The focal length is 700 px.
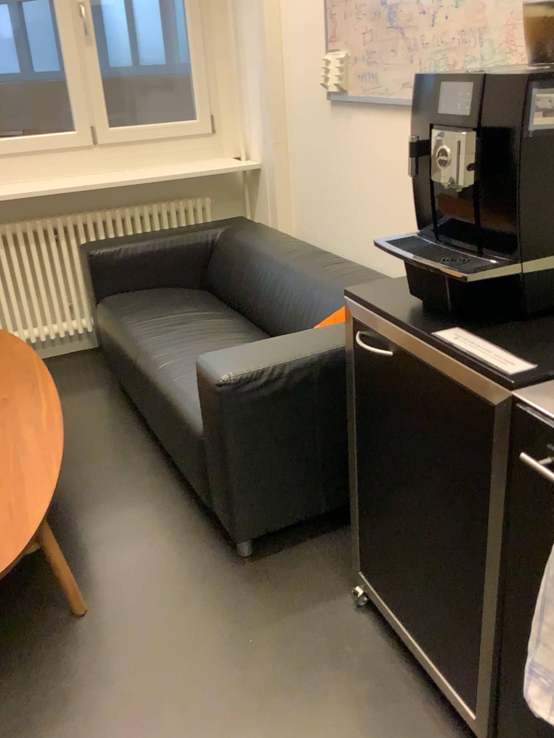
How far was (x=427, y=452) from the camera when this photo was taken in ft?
4.59

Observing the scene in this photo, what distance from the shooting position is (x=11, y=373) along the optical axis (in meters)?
2.53

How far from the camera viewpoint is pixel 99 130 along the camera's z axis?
3.44 meters

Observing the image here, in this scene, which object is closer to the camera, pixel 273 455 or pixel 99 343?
pixel 273 455

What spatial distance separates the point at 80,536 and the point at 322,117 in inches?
71.3

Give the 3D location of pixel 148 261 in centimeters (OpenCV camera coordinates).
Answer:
(-60, -50, 325)

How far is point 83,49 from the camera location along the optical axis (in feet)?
10.7

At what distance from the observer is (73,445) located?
2814mm

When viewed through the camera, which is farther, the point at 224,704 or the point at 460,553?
the point at 224,704

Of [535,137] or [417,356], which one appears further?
[417,356]

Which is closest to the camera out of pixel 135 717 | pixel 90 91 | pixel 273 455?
pixel 135 717

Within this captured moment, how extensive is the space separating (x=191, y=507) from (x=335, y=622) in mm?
706

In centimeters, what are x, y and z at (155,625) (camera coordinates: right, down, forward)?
(-33, 69, 191)

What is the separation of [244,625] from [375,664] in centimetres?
36

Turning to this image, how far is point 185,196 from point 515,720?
2840mm

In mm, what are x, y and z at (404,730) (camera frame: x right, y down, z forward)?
(284, 804, 1577)

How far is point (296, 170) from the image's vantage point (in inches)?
122

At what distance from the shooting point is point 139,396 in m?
2.70

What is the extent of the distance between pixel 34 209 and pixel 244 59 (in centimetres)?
122

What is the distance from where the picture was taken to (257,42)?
3.19m

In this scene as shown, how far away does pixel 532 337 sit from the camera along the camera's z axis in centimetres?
125

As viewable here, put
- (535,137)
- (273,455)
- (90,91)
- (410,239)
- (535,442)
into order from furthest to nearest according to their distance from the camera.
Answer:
(90,91) > (273,455) > (410,239) > (535,137) > (535,442)

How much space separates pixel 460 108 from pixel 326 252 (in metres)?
1.67
